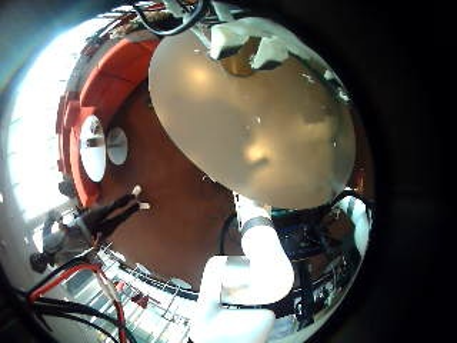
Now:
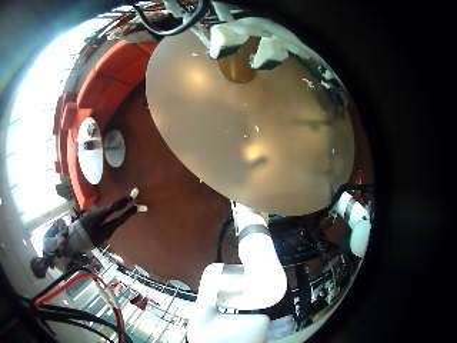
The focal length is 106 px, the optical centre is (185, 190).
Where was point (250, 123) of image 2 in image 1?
[252, 122]
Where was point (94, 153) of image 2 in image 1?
[97, 151]
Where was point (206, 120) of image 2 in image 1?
[209, 117]
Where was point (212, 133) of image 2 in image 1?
[215, 129]
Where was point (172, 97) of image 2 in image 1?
[175, 95]
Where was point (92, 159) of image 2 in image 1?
[94, 156]
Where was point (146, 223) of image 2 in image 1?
[148, 221]
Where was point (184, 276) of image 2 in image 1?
[186, 275]
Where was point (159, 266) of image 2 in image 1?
[160, 265]
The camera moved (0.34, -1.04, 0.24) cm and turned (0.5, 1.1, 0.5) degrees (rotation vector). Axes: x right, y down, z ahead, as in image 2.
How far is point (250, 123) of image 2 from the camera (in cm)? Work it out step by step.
Match in image 1: (252, 122)
Lens distortion: too large to triangulate
Estimated depth ≈ 21.4 cm
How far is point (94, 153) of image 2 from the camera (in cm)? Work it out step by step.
Match in image 1: (97, 151)
Lens distortion: too large to triangulate
Estimated depth ≈ 100.8 cm
